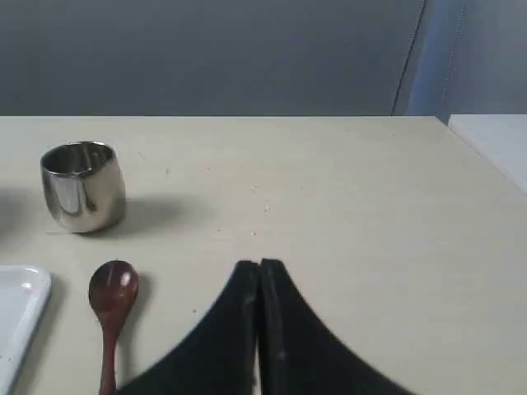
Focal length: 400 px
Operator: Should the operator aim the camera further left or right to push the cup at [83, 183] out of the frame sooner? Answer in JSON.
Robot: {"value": "right"}
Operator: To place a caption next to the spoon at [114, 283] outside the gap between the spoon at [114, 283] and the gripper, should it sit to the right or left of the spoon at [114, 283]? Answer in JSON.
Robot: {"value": "left"}
